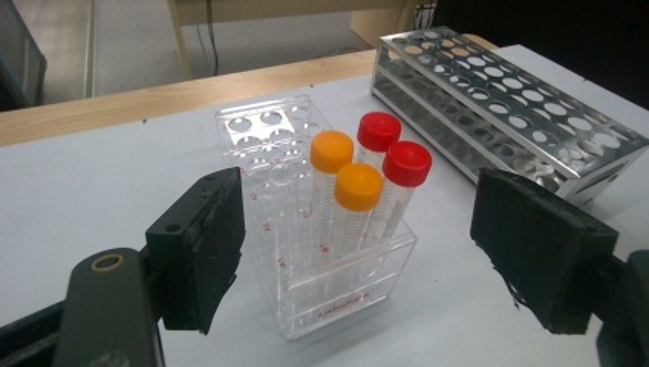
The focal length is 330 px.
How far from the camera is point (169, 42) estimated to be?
205.9cm

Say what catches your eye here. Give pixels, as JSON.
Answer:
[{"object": "clear rack", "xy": [337, 285]}]

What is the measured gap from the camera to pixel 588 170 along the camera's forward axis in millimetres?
233

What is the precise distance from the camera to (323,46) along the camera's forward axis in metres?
2.090

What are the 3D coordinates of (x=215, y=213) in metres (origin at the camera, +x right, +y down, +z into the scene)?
(-0.024, 0.007, 0.074)

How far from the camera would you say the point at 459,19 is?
1365 millimetres

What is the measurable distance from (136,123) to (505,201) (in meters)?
0.367

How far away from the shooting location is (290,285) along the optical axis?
0.522 feet

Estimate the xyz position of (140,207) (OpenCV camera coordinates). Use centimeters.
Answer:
(-15.1, 2.0, 27.3)

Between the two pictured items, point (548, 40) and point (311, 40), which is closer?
point (548, 40)

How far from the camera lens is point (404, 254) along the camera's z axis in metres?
0.190

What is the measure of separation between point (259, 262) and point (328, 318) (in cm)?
6.7

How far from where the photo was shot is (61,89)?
1.606 m

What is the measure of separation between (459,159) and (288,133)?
0.176 meters

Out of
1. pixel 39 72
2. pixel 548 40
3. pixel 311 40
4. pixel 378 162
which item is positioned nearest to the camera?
pixel 378 162

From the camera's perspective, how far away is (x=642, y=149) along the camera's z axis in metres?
0.259

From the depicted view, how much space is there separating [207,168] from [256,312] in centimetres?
14.8

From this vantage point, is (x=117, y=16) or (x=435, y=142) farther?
(x=117, y=16)
